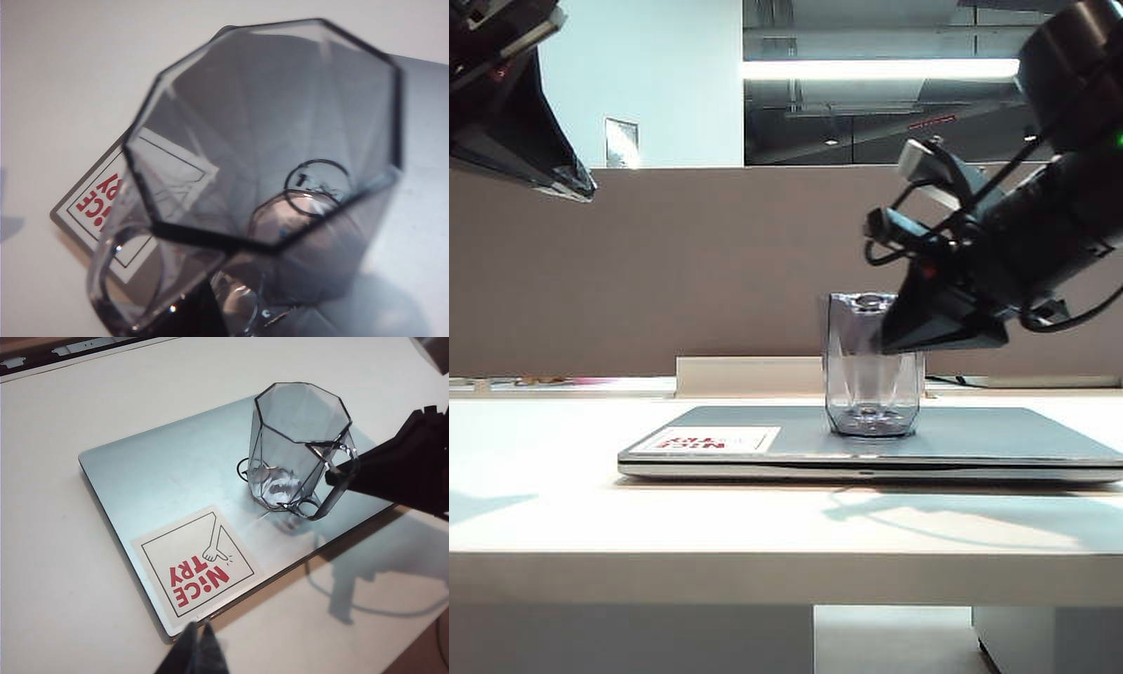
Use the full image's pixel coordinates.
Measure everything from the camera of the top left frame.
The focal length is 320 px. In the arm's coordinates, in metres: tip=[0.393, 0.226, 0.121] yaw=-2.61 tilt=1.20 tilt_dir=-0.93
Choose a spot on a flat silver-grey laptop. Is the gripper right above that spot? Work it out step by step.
Flat silver-grey laptop: at (428, 126)
Going straight down, the gripper lands at: (250, 334)
Offset right in the image ≈ 0.106 m
Offset up in the image ≈ 0.103 m
Image right, in the arm's axes = (cos(yaw), sin(yaw)) = (cos(-2.61), sin(-2.61)) = (-0.862, -0.507)
Image up, in the arm's axes = (-sin(yaw), cos(yaw)) = (0.507, -0.862)
Move = offset right · image right + offset up · image up = 0.106 · (-0.862, -0.507) + 0.103 · (0.507, -0.862) = (-0.039, -0.143) m
Goal = tip + move = (0.393, 0.226) + (-0.039, -0.143) = (0.354, 0.083) m
Distance to move = √((-0.039)² + (-0.143)²) = 0.148 m
Lined up (within 0.02 m)? 0.148 ≥ 0.02, so no
